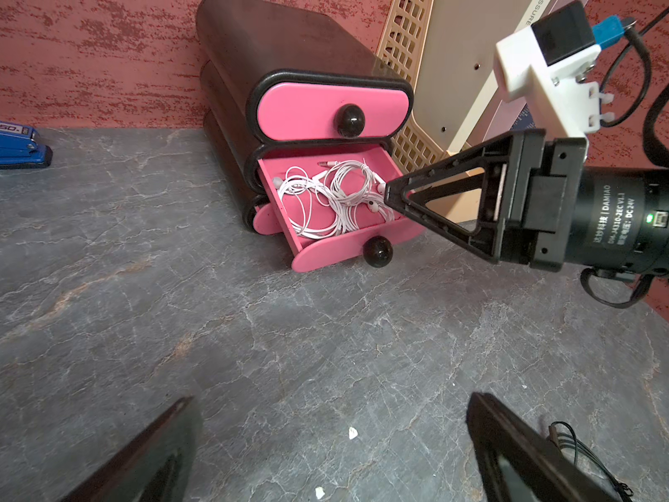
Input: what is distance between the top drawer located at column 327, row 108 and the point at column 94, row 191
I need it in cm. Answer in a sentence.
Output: My estimate is 29.5 centimetres.
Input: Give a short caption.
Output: Robot gripper at an open pink drawer
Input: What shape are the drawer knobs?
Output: Round, like balls
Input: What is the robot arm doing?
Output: It seems to be putting white earphones into an open drawer or taking them out.
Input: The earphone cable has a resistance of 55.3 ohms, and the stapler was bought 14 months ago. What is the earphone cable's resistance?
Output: The earphone cable's resistance is 55.3 ohms.
